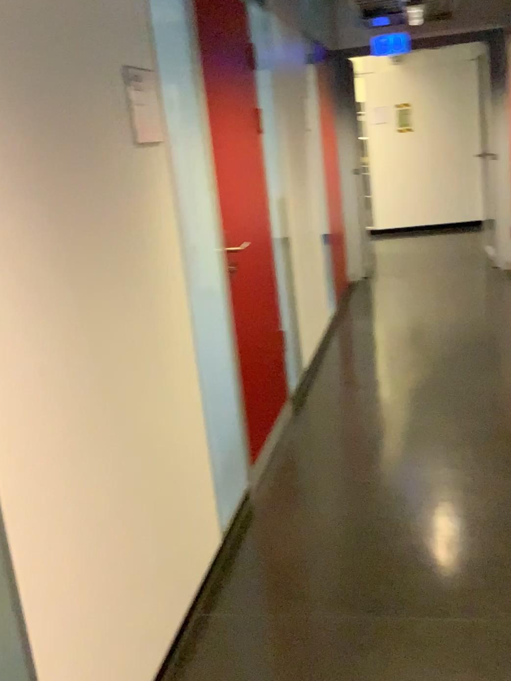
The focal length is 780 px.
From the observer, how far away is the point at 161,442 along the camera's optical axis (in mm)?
2402

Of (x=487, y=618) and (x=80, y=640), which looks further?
(x=487, y=618)

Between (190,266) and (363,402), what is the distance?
1767 millimetres

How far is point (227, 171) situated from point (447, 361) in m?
2.07

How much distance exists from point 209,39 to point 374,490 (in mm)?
1976

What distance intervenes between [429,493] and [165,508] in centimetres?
123

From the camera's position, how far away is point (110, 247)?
2.10 m

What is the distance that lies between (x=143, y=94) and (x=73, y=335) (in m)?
0.91

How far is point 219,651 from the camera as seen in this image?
234cm

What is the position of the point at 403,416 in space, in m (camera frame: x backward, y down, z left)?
(-3.99, 0.39, -0.76)

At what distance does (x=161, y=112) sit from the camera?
99.9 inches

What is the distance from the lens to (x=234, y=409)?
129 inches

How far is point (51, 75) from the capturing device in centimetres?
180

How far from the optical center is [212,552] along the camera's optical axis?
2.86 metres

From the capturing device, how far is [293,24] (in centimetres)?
480

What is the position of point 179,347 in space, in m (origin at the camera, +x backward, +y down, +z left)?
(-2.62, 0.02, 0.25)

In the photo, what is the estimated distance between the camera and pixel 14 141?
163cm

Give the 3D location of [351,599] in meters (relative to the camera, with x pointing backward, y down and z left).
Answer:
(-2.51, 0.83, -0.31)

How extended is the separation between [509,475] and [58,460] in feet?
6.93
